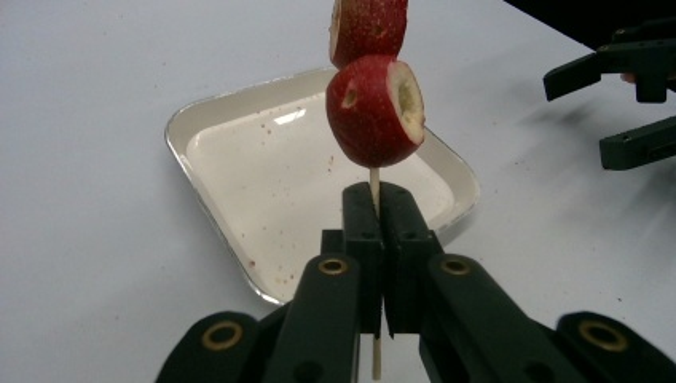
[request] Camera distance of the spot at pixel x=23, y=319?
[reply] 144 millimetres
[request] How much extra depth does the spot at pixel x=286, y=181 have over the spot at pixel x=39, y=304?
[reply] 59 millimetres
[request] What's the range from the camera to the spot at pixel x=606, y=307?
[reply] 192 millimetres
